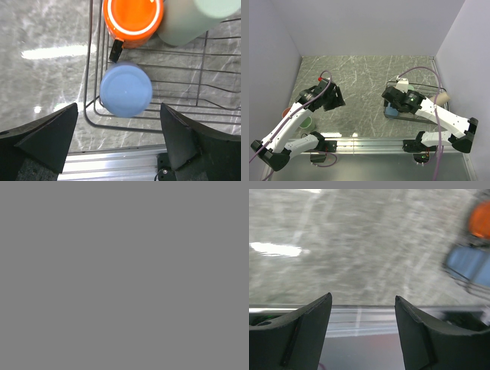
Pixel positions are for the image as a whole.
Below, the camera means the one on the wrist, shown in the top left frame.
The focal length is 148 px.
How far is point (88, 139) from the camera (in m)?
0.342
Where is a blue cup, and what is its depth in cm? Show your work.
Location: (126, 89)
Edge pixels: (99, 89), (152, 89)
Apparent size = 152 - 99 = 53 px
Real size ≈ 6.0 cm
Depth = focal length · real size / apparent size = 148 · 6.0 / 53 = 16.8 cm
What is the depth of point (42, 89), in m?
0.324
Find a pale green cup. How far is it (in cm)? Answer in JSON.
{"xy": [195, 19], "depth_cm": 17.3}
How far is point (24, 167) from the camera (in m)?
0.073
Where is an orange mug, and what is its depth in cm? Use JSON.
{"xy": [132, 17], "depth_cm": 19.9}
